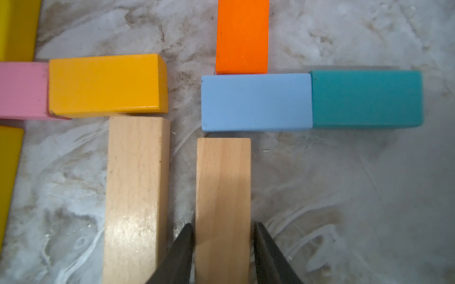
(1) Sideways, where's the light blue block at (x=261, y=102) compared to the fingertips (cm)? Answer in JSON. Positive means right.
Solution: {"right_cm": 1.9}
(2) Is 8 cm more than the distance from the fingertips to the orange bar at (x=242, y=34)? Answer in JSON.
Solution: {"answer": false}
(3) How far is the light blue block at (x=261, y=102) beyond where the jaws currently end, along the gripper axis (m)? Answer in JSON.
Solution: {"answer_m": 0.023}
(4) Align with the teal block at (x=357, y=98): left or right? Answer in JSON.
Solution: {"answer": "right"}
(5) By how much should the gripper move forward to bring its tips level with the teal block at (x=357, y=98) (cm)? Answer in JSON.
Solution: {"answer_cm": 2.5}
